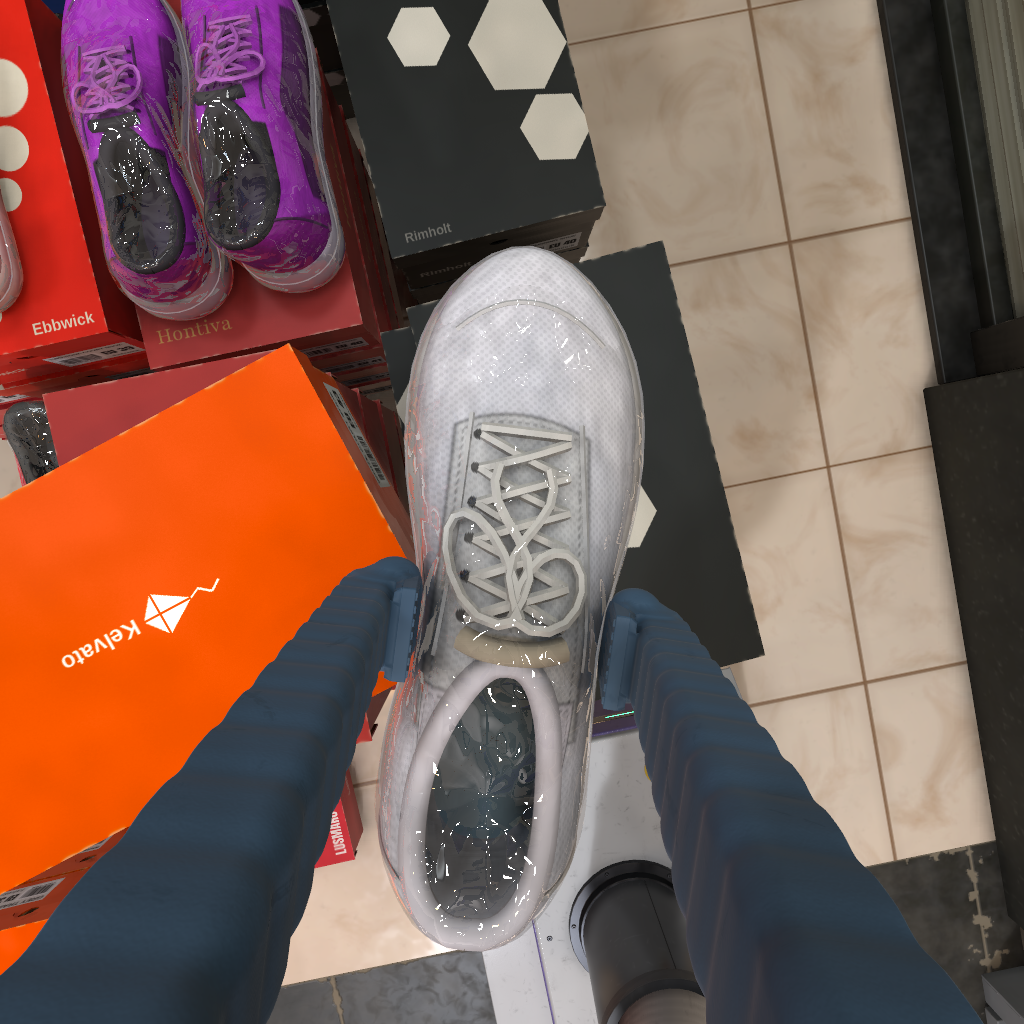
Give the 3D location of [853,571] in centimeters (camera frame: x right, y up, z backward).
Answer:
(61.6, -10.7, -122.8)

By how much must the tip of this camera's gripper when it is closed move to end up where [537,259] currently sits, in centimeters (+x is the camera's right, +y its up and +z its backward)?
(1.2, 16.5, -0.8)

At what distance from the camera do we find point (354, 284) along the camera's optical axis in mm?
718

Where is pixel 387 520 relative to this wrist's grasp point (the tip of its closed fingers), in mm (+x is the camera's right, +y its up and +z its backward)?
(-78, 46, -131)

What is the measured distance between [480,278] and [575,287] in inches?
1.69

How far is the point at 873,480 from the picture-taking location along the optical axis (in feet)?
4.000

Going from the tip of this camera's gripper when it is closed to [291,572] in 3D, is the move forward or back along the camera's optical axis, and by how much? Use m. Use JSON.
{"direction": "forward", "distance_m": 0.127}

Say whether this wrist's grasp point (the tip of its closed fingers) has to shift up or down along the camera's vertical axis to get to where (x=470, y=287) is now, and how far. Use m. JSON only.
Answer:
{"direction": "up", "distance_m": 0.153}

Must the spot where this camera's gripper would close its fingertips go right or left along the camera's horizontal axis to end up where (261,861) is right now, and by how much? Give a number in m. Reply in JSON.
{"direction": "left", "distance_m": 0.032}

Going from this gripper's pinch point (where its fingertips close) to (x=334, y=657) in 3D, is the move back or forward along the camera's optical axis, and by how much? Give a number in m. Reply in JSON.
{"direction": "back", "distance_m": 0.125}

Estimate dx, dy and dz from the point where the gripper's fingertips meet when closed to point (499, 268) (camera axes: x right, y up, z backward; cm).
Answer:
(-0.5, 16.1, -0.7)

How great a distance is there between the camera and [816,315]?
120.1 cm

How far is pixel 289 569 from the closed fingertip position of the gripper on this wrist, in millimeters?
189

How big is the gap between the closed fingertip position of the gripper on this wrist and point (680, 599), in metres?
0.305

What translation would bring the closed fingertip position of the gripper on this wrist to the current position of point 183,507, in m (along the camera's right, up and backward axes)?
(-0.203, 0.054, -0.124)

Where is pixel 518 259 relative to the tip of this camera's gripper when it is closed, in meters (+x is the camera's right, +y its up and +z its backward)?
(0.004, 0.165, -0.008)

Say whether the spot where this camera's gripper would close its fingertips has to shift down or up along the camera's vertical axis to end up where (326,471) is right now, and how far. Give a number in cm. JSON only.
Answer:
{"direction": "up", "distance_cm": 7.7}

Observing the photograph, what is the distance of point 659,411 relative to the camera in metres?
0.559
